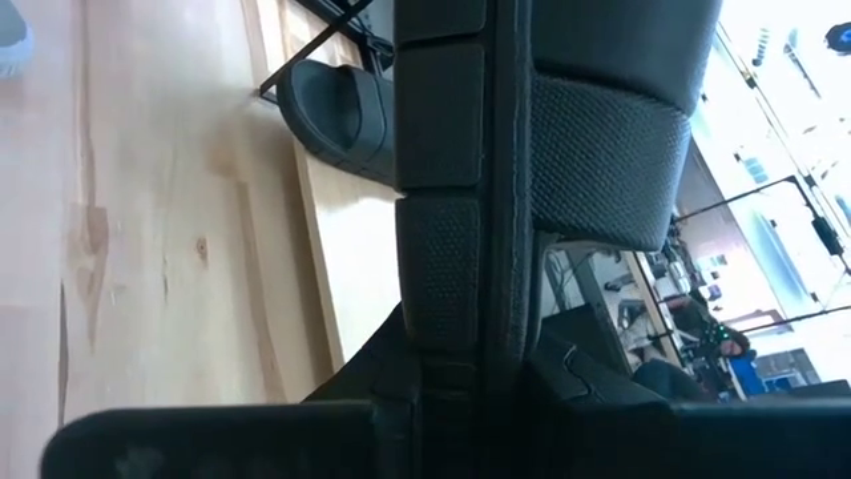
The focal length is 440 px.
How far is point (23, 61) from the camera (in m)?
0.26
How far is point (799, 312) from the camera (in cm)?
286.0
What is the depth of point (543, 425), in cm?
6.5
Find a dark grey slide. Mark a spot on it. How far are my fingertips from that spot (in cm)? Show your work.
Where the fingertips would meet: at (465, 309), depth ≈ 10.9 cm
Dark grey slide: at (335, 99), depth ≈ 40.0 cm
Forward = object depth − fingertip depth = 40.0 − 10.9 = 29.1 cm
Right of the fingertips ≈ -9.1 cm
Down from the fingertips ≈ -14.4 cm
Distance = √(forward² + right² + down²) = √(29.1² + (-9.1)² + (-14.4)²) = 33.7 cm
